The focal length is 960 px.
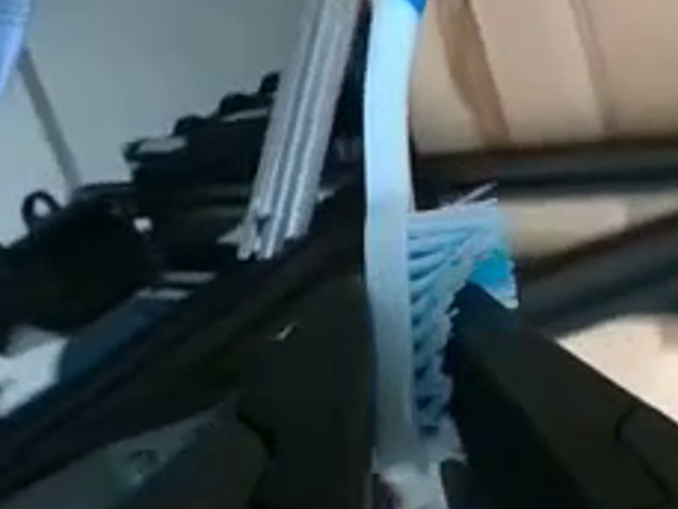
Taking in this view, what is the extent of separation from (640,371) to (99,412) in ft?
0.789

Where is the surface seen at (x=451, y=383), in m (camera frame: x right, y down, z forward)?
(0.011, 0.012, 0.095)

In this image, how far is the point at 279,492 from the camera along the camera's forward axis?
6.3cm

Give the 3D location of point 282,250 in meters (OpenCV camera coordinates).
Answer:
(-0.023, -0.003, 0.388)

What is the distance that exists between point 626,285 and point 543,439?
8.97 inches

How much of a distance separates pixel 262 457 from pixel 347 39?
368mm

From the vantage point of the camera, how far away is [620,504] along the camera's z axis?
63 mm

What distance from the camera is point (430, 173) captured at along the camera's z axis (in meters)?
0.445

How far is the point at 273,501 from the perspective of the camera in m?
0.062

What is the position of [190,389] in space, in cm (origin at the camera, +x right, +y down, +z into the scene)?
(-5.1, 4.6, 33.9)

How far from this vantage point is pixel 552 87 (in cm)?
39.9

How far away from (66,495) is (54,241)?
288 millimetres

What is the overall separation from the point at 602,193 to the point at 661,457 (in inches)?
13.13

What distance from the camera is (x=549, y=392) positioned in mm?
78

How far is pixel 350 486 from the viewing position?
0.214ft

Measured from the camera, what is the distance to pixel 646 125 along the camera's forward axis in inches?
14.93

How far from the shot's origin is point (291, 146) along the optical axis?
0.408 meters
